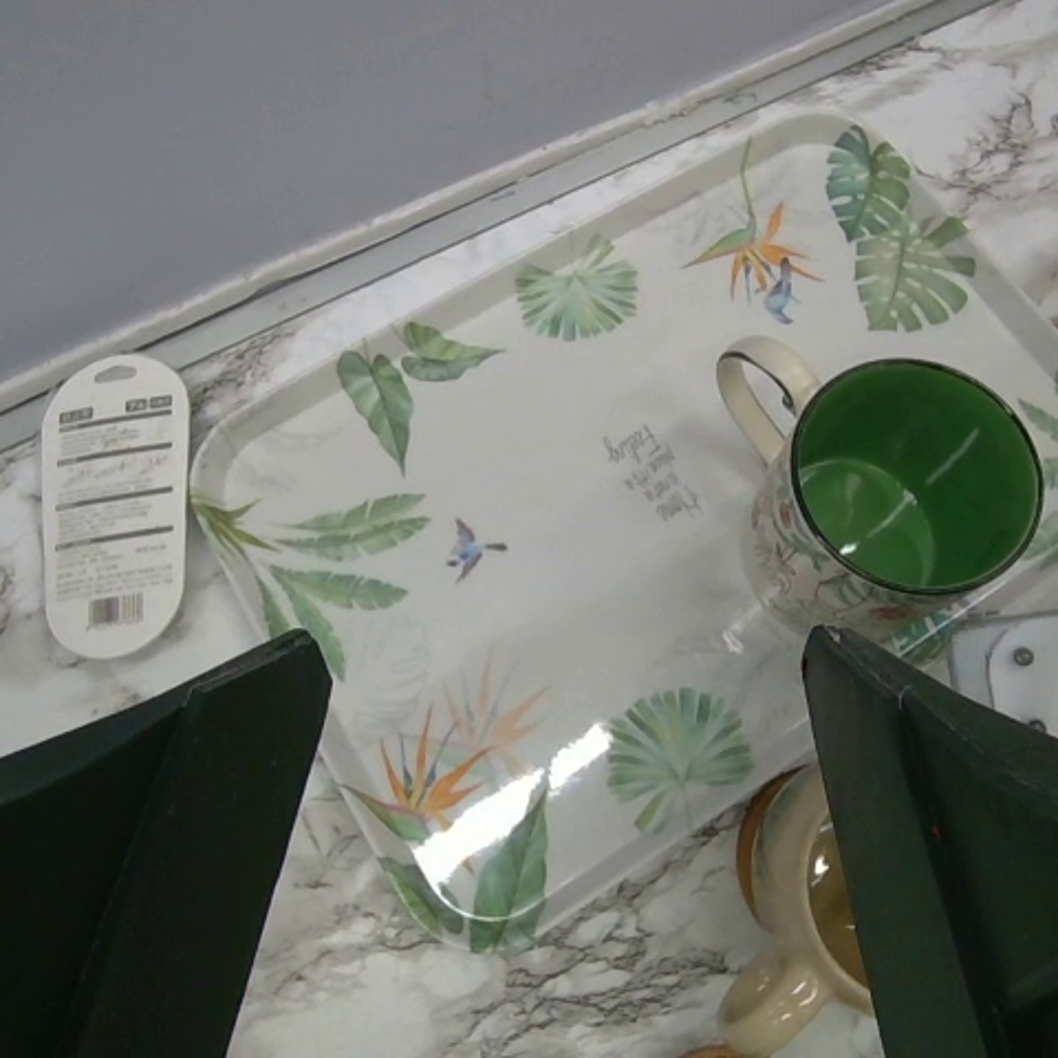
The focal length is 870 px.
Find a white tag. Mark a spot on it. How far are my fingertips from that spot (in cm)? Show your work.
Where the fingertips would meet: at (563, 648), depth ≈ 14.9 cm
White tag: at (115, 435), depth ≈ 45.5 cm
Forward = object depth - fingertip depth = 45.5 - 14.9 = 30.6 cm
Right of the fingertips ≈ -25.2 cm
Down from the fingertips ≈ -7.4 cm
Total distance = √(forward² + right² + down²) = √(30.6² + (-25.2)² + (-7.4)²) = 40.3 cm
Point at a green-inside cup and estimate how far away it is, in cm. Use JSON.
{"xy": [918, 474], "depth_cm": 42.6}
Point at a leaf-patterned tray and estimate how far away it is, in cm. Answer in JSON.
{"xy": [497, 505], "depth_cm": 45.5}
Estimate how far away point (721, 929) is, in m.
0.40
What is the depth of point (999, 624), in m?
0.25
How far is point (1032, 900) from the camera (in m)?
0.07
